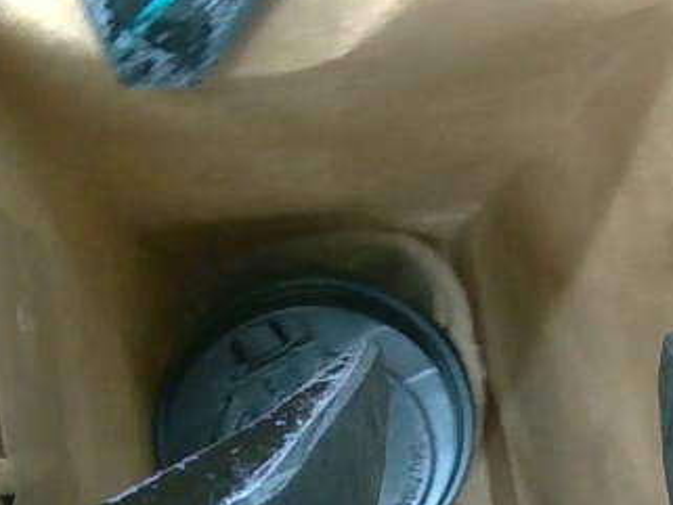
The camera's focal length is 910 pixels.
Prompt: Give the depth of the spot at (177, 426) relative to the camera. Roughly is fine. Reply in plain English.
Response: Along the camera's viewing axis, the spot at (177, 426) is 246 mm out.

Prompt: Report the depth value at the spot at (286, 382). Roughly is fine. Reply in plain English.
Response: The spot at (286, 382) sits 248 mm from the camera.

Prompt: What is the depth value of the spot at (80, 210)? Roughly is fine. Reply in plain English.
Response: In this image, the depth of the spot at (80, 210) is roughly 191 mm.

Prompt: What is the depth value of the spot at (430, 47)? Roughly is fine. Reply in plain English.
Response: From the viewpoint of this photo, the spot at (430, 47) is 155 mm away.

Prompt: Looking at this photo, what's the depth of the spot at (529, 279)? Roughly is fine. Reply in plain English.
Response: The distance between the lens and the spot at (529, 279) is 236 mm.

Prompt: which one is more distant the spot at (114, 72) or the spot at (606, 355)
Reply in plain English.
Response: Looking at the spot at (114, 72) and the spot at (606, 355), the one further back is the spot at (606, 355).

